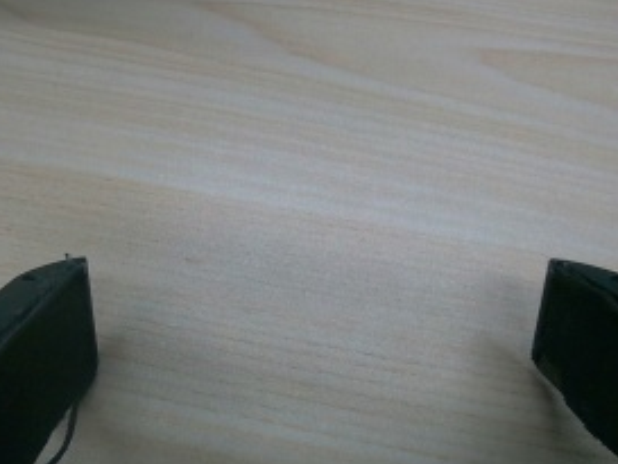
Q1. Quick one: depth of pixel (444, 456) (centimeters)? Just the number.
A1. 9.3

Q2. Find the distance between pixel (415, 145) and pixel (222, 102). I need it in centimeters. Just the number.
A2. 5.2

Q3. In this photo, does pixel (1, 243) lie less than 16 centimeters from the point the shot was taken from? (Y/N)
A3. Y.

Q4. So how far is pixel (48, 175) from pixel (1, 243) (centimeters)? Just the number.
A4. 2.0

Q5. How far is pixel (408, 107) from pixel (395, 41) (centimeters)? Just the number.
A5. 2.7

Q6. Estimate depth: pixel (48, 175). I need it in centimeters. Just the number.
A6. 11.6

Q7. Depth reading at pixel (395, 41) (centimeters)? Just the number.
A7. 15.1

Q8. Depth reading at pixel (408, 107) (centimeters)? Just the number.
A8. 13.8

